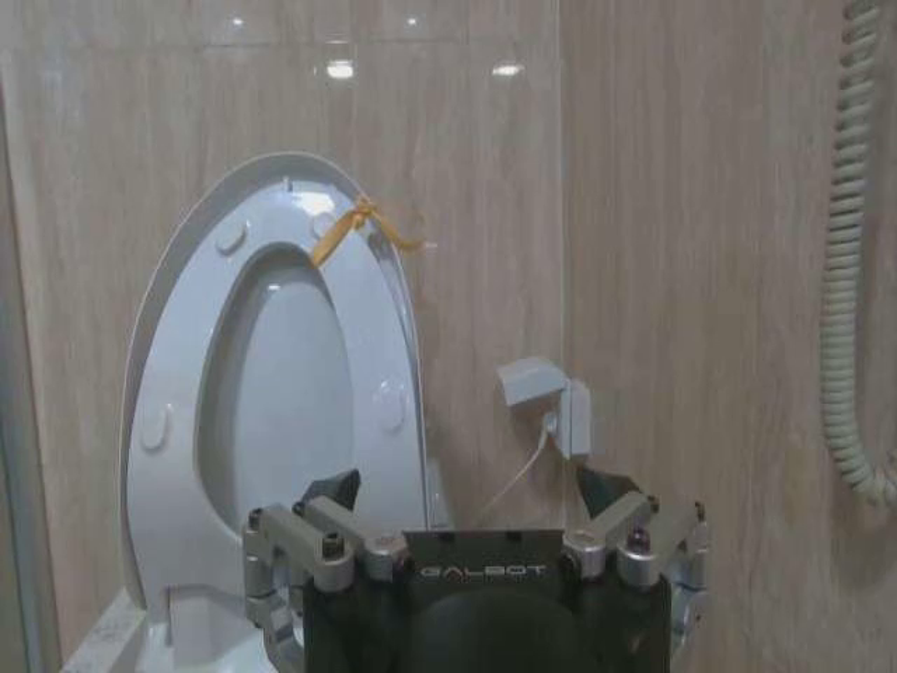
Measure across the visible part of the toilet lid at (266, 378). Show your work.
Physical size ≈ 35.7 cm
Edges: (125, 389), (416, 368)
Size in pixels = √((416 − 125)² + (389 − 368)²) = 292 px
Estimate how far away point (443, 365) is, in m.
0.945
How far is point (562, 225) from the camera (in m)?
0.930
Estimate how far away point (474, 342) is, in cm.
94.3
